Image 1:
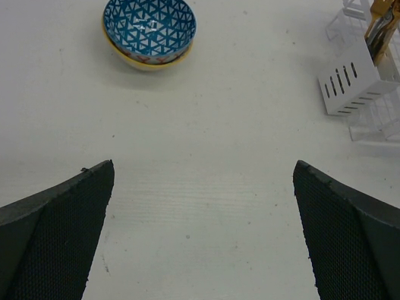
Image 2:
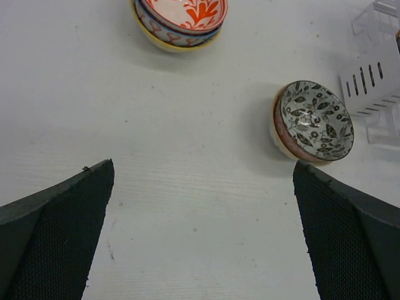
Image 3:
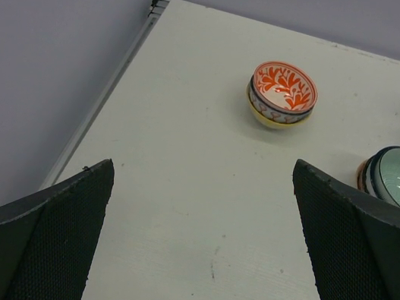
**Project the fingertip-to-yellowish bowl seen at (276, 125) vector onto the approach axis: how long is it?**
Approximately 26.0cm.

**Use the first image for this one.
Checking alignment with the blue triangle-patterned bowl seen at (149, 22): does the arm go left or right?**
Left.

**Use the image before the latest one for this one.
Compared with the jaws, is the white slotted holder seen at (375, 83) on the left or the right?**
Right.

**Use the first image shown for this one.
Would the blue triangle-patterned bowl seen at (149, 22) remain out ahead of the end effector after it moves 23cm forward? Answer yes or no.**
Yes.

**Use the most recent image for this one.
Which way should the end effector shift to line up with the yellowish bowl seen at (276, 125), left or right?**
Right.

